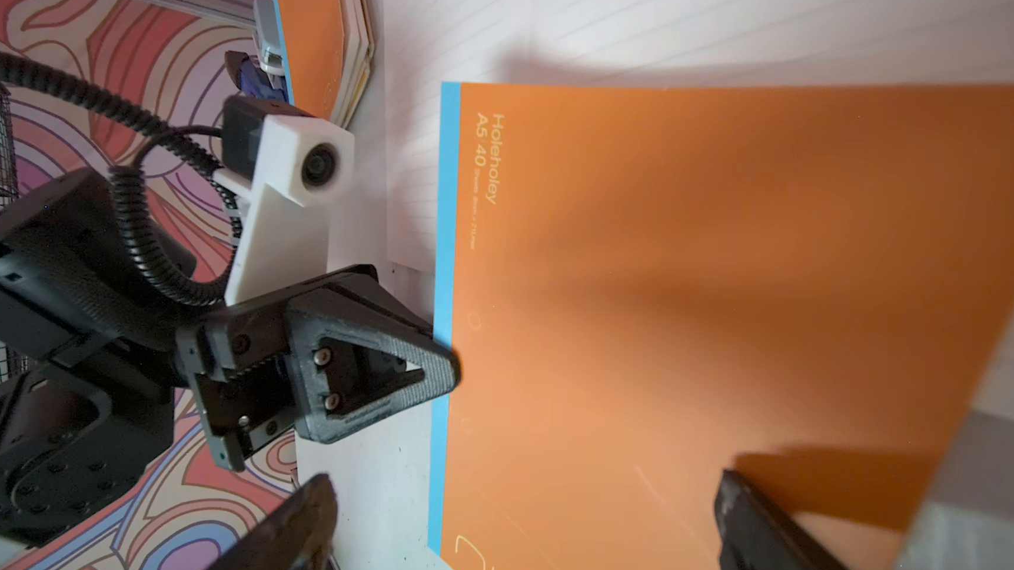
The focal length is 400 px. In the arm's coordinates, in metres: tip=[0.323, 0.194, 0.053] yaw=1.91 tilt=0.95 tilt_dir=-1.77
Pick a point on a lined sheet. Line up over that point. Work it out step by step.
Lined sheet: at (699, 2)
Where the gripper would land: (631, 448)
Gap right in the image ≈ 0.022 m
Gap up in the image ≈ 0.112 m
Image right, in the arm's axes = (cos(yaw), sin(yaw)) = (cos(1.91), sin(1.91)) = (-0.333, 0.943)
Image up, in the arm's axes = (-sin(yaw), cos(yaw)) = (-0.943, -0.333)
Move = gap right × image right + gap up × image up = 0.022 × (-0.333, 0.943) + 0.112 × (-0.943, -0.333) = (-0.113, -0.017) m
Target = tip + move = (0.323, 0.194) + (-0.113, -0.017) = (0.210, 0.177) m
Distance to move = √((-0.113)² + (-0.017)²) = 0.114 m
Lined up before moving (within 0.02 m)? 0.114 ≥ 0.02, so no
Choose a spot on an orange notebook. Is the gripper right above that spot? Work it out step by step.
Orange notebook: at (731, 275)
Where the gripper would land: (631, 448)
Gap right in the image ≈ 0.028 m
Gap up in the image ≈ 0.050 m
Image right, in the arm's axes = (cos(yaw), sin(yaw)) = (cos(1.91), sin(1.91)) = (-0.333, 0.943)
Image up, in the arm's axes = (-sin(yaw), cos(yaw)) = (-0.943, -0.333)
Move = gap right × image right + gap up × image up = 0.028 × (-0.333, 0.943) + 0.050 × (-0.943, -0.333) = (-0.056, 0.010) m
Target = tip + move = (0.323, 0.194) + (-0.056, 0.010) = (0.267, 0.204) m
Distance to move = √((-0.056)² + 0.010²) = 0.057 m
Lined up (within 0.02 m)? 0.057 ≥ 0.02, so no
